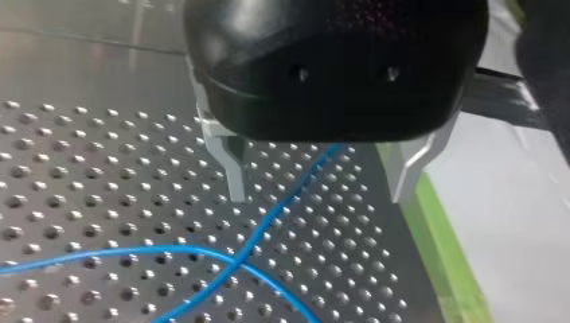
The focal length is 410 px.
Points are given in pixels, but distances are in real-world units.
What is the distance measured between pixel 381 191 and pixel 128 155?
20.8cm

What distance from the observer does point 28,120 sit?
0.264 meters

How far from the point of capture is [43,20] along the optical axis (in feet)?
1.014

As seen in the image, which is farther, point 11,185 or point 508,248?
point 508,248

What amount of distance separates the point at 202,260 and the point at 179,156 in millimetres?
79

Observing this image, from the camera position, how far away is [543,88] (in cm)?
57.0

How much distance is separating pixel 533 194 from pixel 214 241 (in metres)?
0.371

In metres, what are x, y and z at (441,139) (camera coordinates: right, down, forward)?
(0.051, -0.012, 0.136)

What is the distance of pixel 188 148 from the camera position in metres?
0.303

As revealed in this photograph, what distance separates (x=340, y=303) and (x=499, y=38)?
54.8cm

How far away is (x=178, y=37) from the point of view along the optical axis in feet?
1.170

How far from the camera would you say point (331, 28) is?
0.234 feet

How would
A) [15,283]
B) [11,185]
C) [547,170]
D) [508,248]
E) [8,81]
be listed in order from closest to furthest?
[15,283] → [11,185] → [8,81] → [508,248] → [547,170]

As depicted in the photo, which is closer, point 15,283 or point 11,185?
point 15,283

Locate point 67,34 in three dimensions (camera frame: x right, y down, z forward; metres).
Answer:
(-0.169, -0.106, 0.312)

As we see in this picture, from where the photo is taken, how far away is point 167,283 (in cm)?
24.7

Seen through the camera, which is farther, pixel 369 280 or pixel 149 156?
pixel 369 280

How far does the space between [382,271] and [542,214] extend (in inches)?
9.51

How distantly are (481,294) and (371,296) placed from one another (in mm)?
114

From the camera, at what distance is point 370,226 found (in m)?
0.333

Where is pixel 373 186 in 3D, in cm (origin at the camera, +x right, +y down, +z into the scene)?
(7.3, 1.1, 35.8)

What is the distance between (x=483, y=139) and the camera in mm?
470

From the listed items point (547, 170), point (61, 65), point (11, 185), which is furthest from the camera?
point (547, 170)
